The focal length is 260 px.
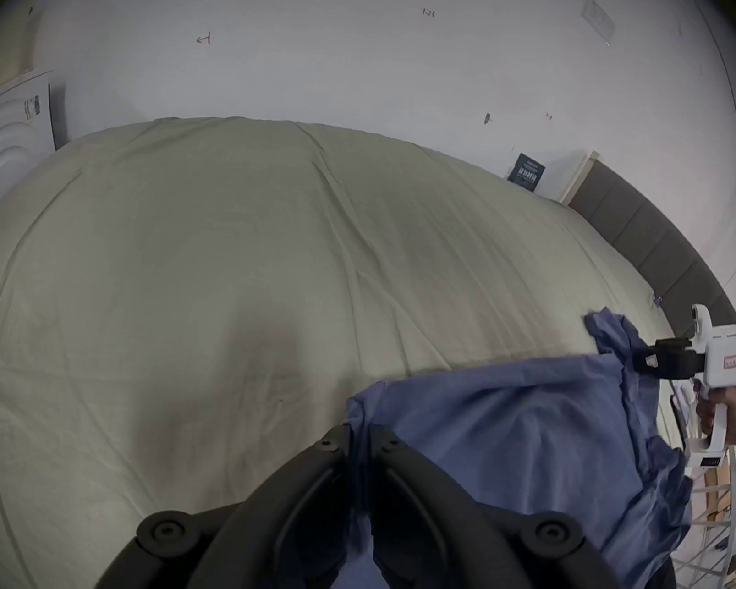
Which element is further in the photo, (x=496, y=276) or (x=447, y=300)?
(x=496, y=276)

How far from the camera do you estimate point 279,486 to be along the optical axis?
5.8cm

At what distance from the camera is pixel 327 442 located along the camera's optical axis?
87mm

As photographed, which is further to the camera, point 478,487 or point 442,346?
point 442,346

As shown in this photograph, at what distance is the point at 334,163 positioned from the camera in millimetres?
399

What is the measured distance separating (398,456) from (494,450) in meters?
0.103

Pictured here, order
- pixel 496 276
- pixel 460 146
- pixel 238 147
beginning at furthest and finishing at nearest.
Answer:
1. pixel 460 146
2. pixel 238 147
3. pixel 496 276

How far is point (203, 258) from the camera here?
0.189 m

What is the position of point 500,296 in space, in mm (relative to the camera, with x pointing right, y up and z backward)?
(147, 0, -267)

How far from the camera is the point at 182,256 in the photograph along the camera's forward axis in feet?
0.603

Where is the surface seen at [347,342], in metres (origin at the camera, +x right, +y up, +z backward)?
(-0.014, -0.032, -0.174)

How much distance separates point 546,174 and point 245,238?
50.74 inches

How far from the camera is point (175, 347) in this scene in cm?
13.4

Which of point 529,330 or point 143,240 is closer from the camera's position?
point 143,240

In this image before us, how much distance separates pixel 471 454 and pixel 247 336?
0.161 m

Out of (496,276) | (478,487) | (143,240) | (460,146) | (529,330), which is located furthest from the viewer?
(460,146)

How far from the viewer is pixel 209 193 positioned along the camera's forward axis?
255mm

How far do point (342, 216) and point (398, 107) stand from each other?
0.698 m

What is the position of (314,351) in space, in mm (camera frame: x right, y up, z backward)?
(-35, -36, -162)

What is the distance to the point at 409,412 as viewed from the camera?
0.135 metres

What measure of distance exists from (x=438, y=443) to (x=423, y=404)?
1.01 inches

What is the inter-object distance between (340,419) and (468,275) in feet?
0.680

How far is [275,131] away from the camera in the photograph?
1.597 feet
